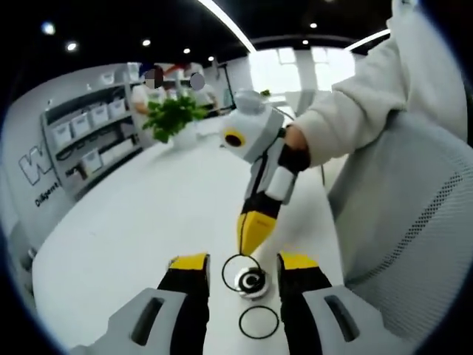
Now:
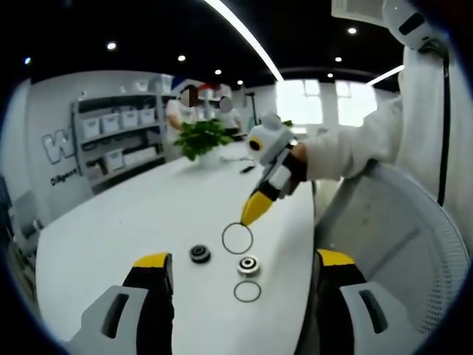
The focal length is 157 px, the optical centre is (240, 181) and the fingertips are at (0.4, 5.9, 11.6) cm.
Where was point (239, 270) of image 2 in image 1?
[241, 293]
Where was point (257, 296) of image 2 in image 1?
[274, 329]
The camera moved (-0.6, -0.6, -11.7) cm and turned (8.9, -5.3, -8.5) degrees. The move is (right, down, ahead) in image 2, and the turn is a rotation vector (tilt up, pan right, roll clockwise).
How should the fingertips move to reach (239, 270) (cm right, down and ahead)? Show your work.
In image 1: (241, 293)
Lens distortion: too large to triangulate
Depth by eye ≈ 24.0 cm
Right of the camera ≈ -0.1 cm
Down from the camera ≈ 15.3 cm
From the fingertips = (right, down, depth) - fingertips = (-0.1, 15.3, 24.0) - (0.4, 5.9, 11.6) = (-0.5, 9.4, 12.4) cm
Is that point where the fingertips would close? no
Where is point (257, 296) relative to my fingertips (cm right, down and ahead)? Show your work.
In image 1: (274, 329)
Lens distortion: too large to triangulate
Depth by eye ≈ 20.0 cm
Right of the camera ≈ 2.7 cm
Down from the camera ≈ 18.2 cm
From the fingertips = (right, down, depth) - fingertips = (2.7, 18.2, 20.0) - (0.4, 5.9, 11.6) = (2.3, 12.3, 8.4) cm
Is that point where the fingertips would close? no
